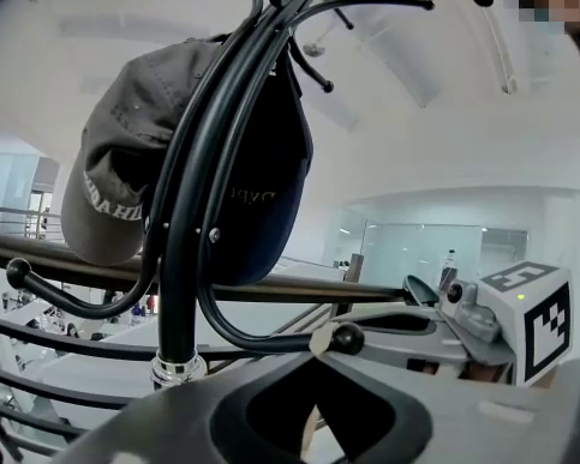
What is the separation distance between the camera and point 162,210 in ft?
0.404

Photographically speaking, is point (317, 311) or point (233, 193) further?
point (317, 311)

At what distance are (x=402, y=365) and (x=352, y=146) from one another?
12.087 ft

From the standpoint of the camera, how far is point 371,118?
9.199 feet

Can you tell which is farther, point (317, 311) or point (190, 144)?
point (317, 311)

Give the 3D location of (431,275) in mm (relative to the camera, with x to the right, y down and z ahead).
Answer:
(2806, 776, 2881)

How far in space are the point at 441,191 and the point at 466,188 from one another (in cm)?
31.2

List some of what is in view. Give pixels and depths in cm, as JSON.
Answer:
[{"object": "pale strap", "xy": [317, 342], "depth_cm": 10.0}]

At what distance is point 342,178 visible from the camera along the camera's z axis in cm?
327.0

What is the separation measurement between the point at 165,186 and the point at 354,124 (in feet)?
12.426

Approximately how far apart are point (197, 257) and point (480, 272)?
4007 mm

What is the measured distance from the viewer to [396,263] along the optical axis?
3.575 metres

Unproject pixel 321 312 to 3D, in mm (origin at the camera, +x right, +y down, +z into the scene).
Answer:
(433, 1142, 2368)

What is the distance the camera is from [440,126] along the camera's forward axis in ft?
5.813

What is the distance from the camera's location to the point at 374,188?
2598 millimetres

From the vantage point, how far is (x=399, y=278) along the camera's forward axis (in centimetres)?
342.9

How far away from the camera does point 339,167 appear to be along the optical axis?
11.130 feet
